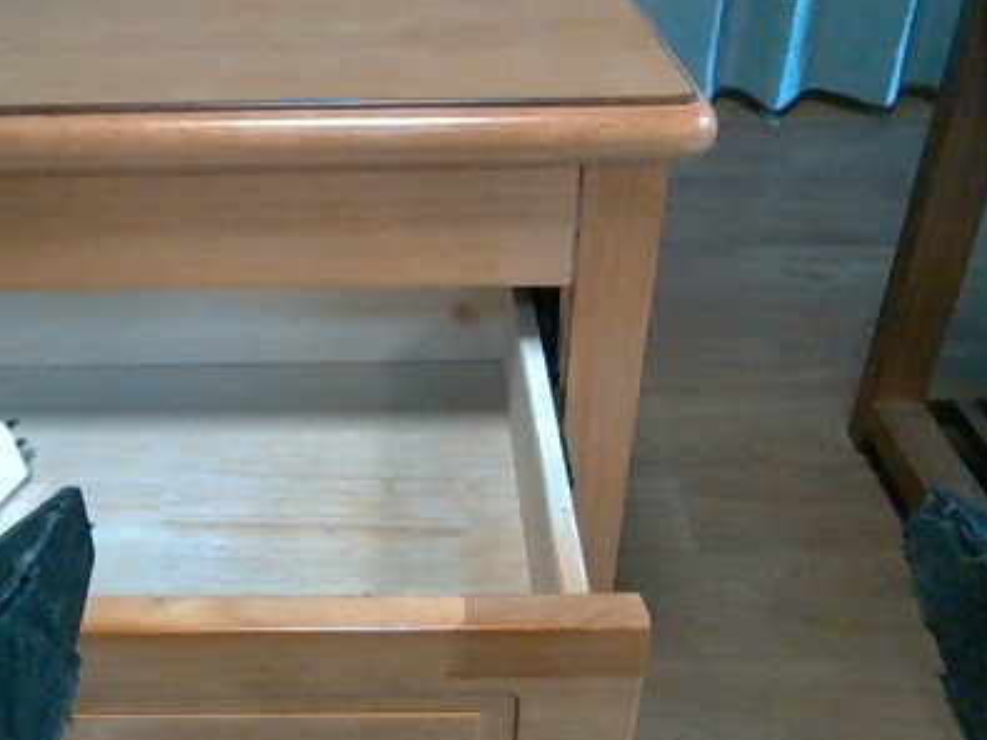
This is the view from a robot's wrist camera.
Should the gripper move to the right or to the left in order to pull away from the drawer at <358, 666>? -> right
Does moving the gripper forward 9 in result in the fingertips passing the drawer at <358, 666>? -> Yes
